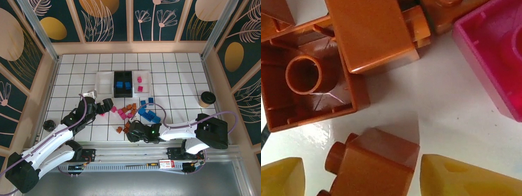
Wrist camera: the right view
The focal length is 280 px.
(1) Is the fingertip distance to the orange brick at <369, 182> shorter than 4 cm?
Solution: yes
